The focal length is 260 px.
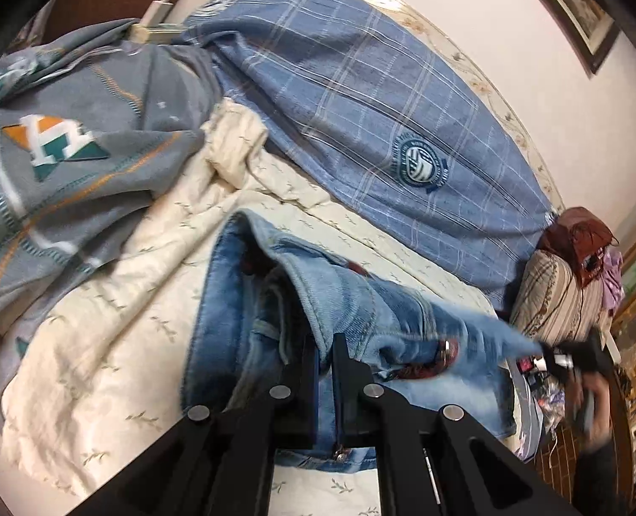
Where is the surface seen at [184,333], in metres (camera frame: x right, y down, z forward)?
(-0.105, 0.058, 0.178)

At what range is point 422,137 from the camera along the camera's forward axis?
48.3 cm

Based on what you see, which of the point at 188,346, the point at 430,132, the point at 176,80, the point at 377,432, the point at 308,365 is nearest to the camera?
the point at 377,432

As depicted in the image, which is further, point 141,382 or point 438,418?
point 141,382

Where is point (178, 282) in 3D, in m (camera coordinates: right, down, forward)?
(-0.123, 0.020, 0.204)

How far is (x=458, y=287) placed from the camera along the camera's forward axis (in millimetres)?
557

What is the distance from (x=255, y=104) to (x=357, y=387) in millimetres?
449

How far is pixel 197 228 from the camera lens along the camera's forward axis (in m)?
0.23

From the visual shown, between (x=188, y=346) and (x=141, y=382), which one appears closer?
(x=141, y=382)

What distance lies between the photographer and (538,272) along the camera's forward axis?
0.55m

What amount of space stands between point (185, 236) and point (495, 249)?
29.14 inches

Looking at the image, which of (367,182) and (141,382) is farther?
(367,182)

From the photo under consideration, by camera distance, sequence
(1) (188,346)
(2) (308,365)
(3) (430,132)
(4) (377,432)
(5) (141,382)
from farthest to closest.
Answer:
(3) (430,132) → (1) (188,346) → (5) (141,382) → (2) (308,365) → (4) (377,432)

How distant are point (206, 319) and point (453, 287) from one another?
531 millimetres

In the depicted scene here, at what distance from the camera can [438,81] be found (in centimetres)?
43.2

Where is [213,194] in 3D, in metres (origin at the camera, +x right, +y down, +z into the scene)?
(-0.128, -0.079, 0.295)

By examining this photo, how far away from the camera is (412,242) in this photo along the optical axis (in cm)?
53.0

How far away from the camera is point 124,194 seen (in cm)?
16.3

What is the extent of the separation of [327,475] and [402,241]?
0.45 m

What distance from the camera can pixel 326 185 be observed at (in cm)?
45.6

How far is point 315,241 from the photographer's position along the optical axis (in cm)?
36.9

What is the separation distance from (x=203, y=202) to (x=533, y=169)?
116.5 centimetres

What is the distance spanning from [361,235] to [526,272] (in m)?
0.57
